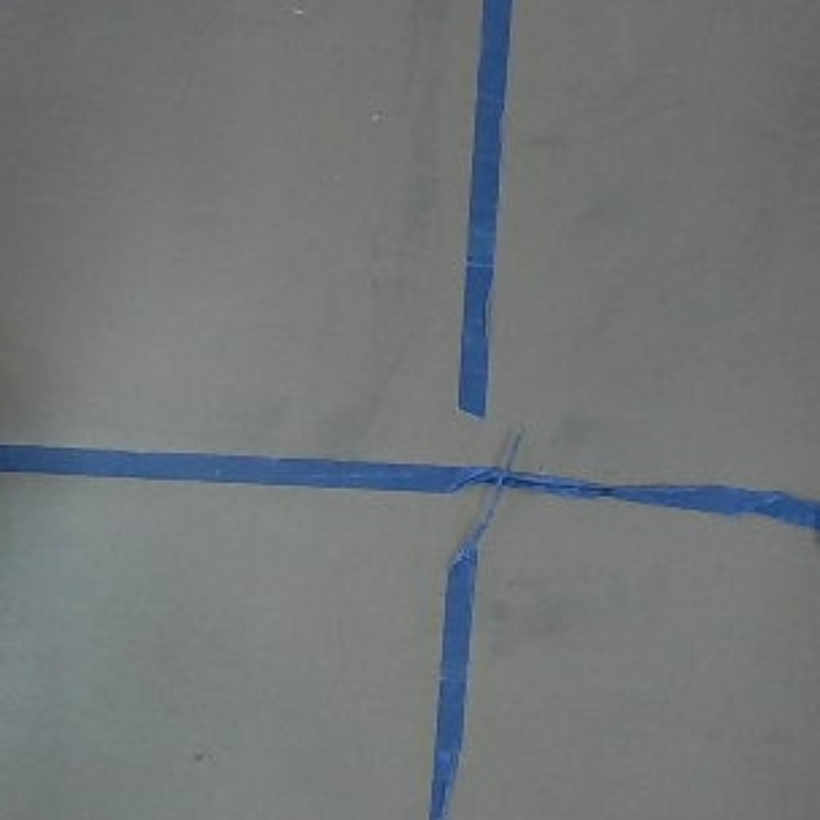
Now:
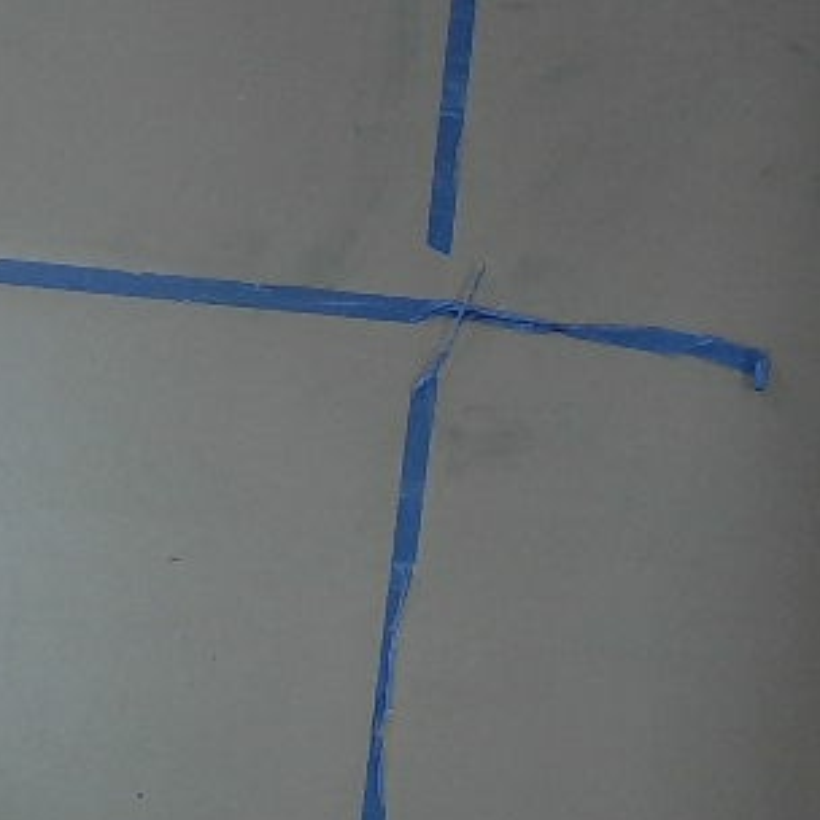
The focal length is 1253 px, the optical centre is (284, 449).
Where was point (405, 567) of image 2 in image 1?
[451, 755]
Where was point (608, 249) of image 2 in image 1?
[659, 403]
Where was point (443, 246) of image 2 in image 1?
[477, 408]
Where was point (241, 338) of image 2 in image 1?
[259, 518]
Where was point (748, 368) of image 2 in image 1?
out of view
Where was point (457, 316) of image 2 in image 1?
[495, 484]
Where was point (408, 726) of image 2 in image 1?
out of view
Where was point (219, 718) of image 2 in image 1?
out of view
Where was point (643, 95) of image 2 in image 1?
[692, 233]
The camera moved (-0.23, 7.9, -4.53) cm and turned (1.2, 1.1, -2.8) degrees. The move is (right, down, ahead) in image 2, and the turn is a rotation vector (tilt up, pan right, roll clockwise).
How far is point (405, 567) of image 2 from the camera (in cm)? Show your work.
Same point in image 1: (451, 755)
Lens distortion: small
With the camera's turn undone = (451, 755) rotated by (-1.2, -1.1, 2.8) degrees = (412, 789)
Parallax in y = 789 − 567 = 222 px
Pixels from centre = 789 − 449 = 340 px
Depth = (focal length × move down − pixels from centre × move ahead) / parallax = (1253 × 7.9 − 340 × (-4.53)) / 222 = (9898.7 − (-1540.2)) / 222 = 11438.9 / 222 = 51.5 cm
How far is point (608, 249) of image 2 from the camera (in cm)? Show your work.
Same point in image 1: (659, 403)
Lens distortion: small
With the camera's turn undone = (659, 403) rotated by (-1.2, -1.1, 2.8) degrees = (634, 447)
Parallax in y = 447 − 249 = 198 px
Pixels from centre = 447 − 449 = -2 px
Depth = (focal length × move down − pixels from centre × move ahead) / parallax = (1253 × 7.9 − (-2) × (-4.53)) / 198 = (9898.7 − 9.06) / 198 = 9889.64 / 198 = 49.9 cm
